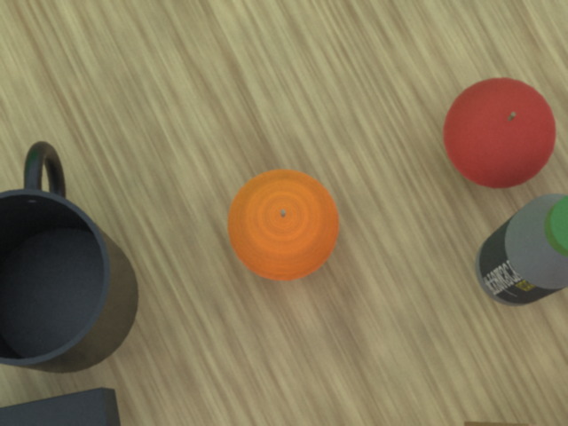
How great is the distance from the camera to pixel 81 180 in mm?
657

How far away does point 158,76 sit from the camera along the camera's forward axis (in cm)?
66.9

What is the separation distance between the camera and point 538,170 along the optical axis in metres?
0.618

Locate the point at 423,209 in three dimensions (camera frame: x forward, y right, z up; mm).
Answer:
(653, 87, 2)

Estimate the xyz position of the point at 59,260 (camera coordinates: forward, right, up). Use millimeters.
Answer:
(643, -137, -29)

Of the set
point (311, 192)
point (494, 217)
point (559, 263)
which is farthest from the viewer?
point (494, 217)

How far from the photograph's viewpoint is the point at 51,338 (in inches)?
24.97

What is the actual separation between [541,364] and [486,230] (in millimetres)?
88

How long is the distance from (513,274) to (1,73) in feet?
1.130

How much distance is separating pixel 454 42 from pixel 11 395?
353mm

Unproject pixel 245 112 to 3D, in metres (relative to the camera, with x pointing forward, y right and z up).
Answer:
(0.665, -0.024, 0.064)

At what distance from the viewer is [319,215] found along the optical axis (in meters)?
0.596

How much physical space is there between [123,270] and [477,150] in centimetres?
21.3

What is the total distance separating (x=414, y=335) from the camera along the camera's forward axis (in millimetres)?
638

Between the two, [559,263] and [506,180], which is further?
[506,180]

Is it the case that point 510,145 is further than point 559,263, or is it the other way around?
point 510,145

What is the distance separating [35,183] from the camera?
563 mm

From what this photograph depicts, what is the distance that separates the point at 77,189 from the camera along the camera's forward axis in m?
0.656

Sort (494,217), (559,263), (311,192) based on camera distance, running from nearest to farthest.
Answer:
(559,263) → (311,192) → (494,217)

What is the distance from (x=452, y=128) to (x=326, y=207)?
89 millimetres

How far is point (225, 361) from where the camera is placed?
2.084 feet

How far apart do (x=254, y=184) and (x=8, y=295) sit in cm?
16.8

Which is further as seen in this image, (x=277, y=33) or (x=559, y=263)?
(x=277, y=33)
